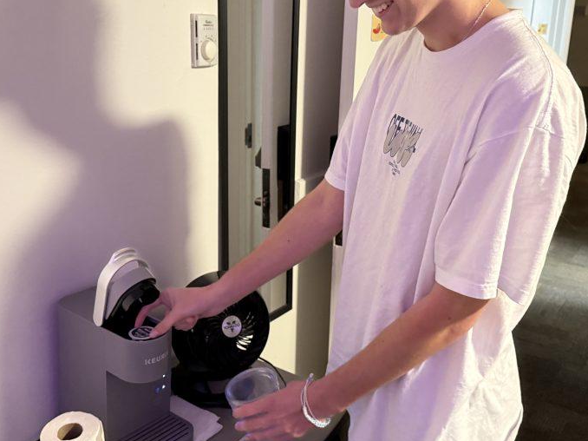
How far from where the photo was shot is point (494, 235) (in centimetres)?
81

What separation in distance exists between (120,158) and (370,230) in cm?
55

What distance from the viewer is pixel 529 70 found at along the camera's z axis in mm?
813

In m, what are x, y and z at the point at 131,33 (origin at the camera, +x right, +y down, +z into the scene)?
(-0.32, -0.36, 1.18)

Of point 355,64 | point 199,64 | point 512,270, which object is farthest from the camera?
point 355,64

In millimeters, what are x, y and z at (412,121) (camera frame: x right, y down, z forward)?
(178, -151, 937)

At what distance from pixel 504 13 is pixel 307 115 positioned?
93 centimetres

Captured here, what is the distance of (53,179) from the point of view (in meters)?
1.11

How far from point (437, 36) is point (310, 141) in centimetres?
93

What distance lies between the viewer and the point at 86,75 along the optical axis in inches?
44.2

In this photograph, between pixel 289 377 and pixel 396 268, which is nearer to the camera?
pixel 396 268

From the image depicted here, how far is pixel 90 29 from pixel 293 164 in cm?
78

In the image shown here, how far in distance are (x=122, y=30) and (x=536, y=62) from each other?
0.75m

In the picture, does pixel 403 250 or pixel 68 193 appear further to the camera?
pixel 68 193

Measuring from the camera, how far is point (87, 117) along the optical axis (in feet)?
3.76

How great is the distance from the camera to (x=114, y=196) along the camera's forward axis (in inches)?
49.2

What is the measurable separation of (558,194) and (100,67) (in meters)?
0.82

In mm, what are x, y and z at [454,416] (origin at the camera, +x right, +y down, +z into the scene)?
(239, 293, 953)

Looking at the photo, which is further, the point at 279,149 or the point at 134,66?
the point at 279,149

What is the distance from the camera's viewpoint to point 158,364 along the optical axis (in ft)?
3.57

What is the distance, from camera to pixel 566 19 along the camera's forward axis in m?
4.76

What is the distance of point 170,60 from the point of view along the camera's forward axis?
127 cm

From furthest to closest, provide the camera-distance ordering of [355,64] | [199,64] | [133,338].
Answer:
[355,64] > [199,64] > [133,338]
